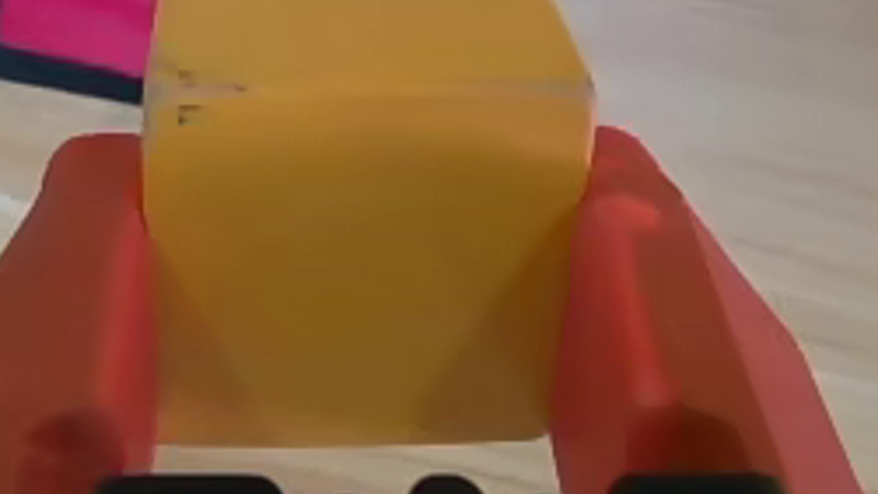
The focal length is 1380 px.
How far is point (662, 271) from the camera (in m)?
0.11
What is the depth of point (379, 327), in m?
0.13
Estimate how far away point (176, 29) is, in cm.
13.0
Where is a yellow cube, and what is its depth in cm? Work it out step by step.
Location: (365, 96)
Edges: (145, 187), (582, 187)
Size in the image = 582 − 145 = 437 px
Physical size ≈ 4.0 cm
Distance = focal length × physical size ÷ size in the image = 1380 × 4.0 ÷ 437 = 12.6 cm
